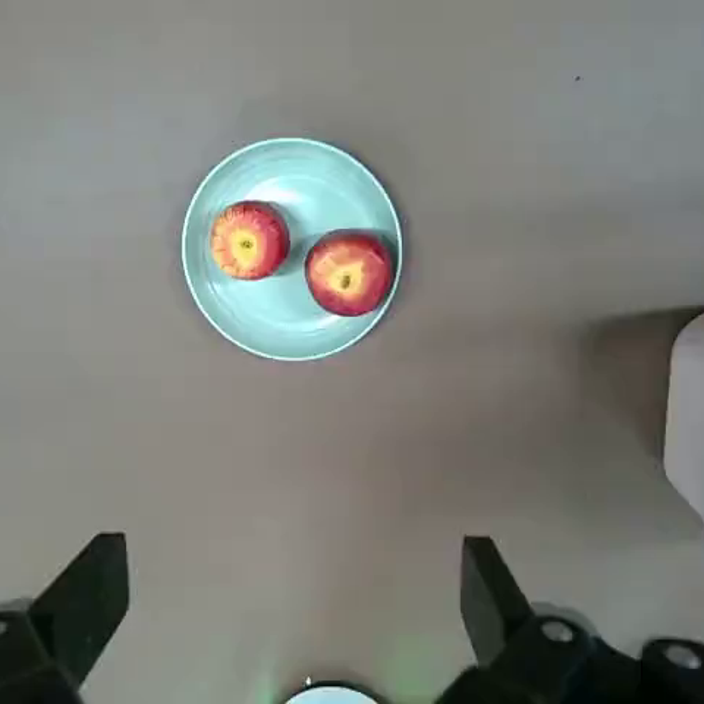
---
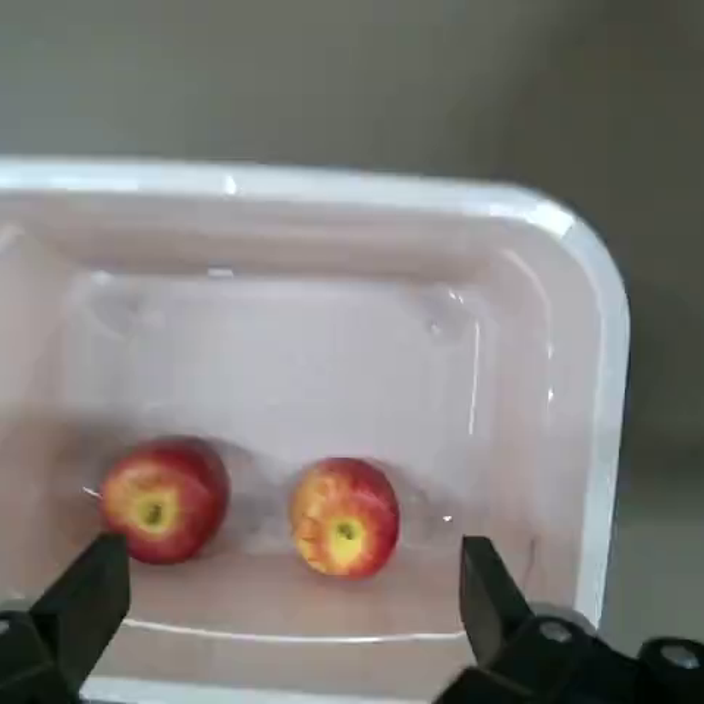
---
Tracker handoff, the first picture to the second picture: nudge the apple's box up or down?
down
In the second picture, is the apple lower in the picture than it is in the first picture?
yes
